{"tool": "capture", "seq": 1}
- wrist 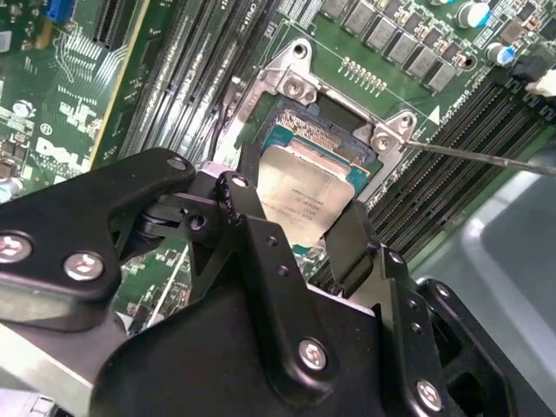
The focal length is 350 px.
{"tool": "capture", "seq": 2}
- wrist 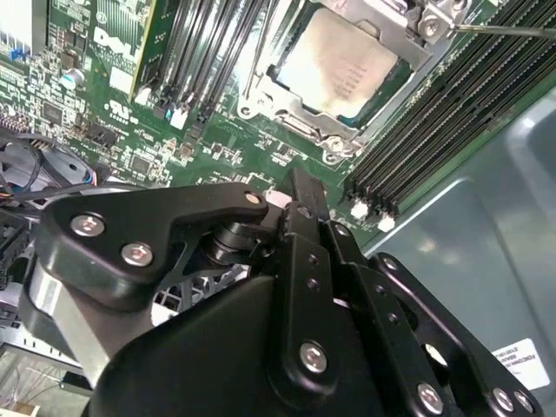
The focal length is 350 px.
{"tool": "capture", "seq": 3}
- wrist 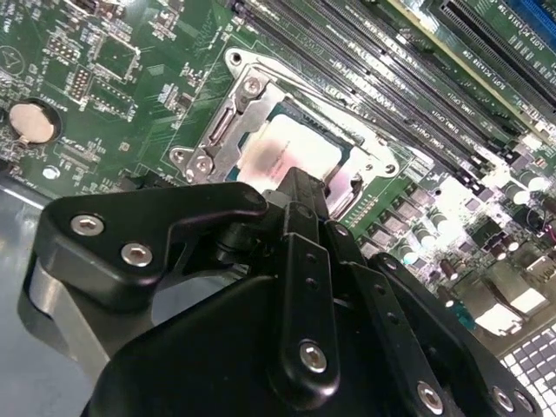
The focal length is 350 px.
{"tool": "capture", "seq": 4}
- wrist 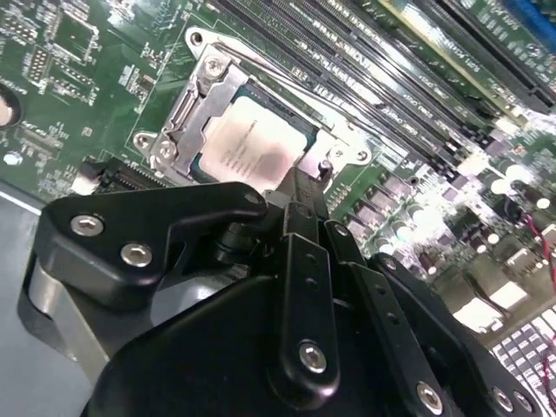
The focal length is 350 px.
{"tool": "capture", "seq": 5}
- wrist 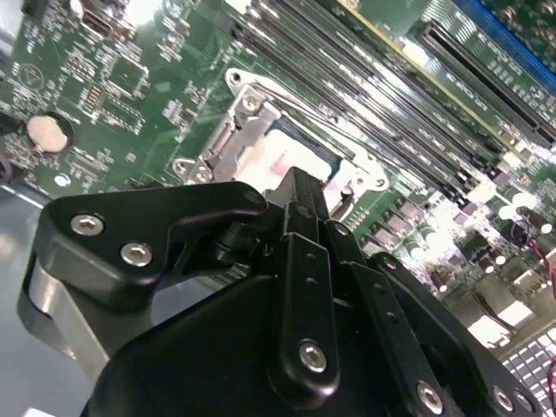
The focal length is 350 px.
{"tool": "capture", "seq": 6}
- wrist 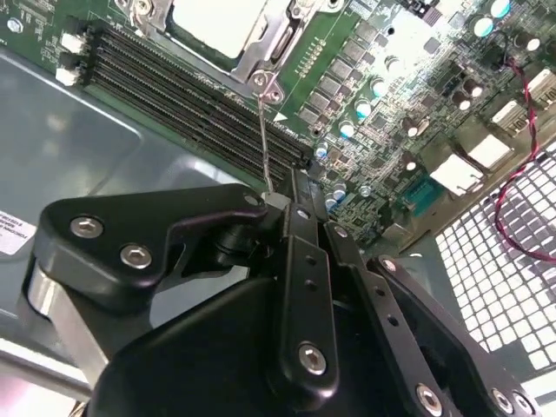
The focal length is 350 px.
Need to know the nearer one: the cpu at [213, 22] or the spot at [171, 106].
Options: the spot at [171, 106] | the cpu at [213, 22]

the cpu at [213, 22]

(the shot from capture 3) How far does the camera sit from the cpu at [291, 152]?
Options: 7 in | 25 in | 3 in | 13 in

7 in

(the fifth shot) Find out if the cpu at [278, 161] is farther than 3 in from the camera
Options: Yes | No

Yes

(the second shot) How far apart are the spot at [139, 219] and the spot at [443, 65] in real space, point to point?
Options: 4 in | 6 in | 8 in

6 in

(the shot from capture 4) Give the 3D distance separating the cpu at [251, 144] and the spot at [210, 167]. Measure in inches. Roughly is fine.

1 in

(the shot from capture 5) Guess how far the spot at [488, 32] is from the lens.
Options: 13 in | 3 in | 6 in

6 in

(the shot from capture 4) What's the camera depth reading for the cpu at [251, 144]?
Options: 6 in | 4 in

6 in

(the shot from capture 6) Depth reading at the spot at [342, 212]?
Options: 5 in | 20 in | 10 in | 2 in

10 in

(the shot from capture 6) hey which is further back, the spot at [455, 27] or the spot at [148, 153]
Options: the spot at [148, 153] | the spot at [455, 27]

the spot at [148, 153]

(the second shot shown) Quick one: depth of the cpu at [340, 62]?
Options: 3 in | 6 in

6 in

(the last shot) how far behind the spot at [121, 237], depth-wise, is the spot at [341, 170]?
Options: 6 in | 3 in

6 in

